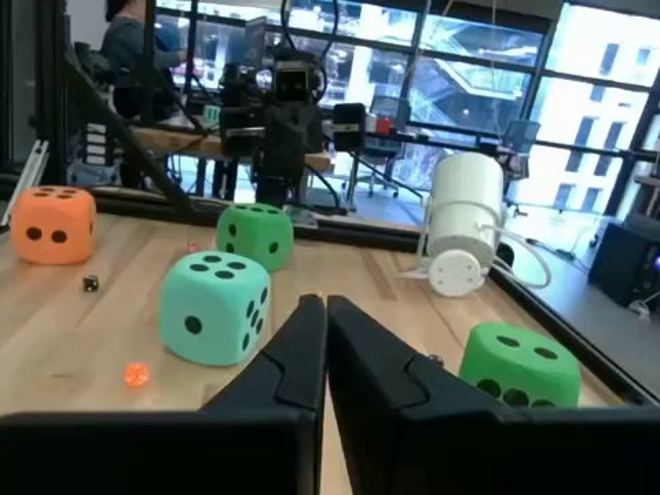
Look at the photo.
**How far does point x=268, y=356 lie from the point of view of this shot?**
Roughly 7.3 cm.

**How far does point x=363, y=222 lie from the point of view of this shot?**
Roughly 89.9 cm.

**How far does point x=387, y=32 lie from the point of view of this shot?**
Roughly 411.0 cm.

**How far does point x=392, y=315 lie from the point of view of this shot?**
Roughly 54.9 cm.

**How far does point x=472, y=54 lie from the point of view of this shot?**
Roughly 422.9 cm.

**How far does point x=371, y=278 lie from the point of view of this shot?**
Roughly 65.5 cm.

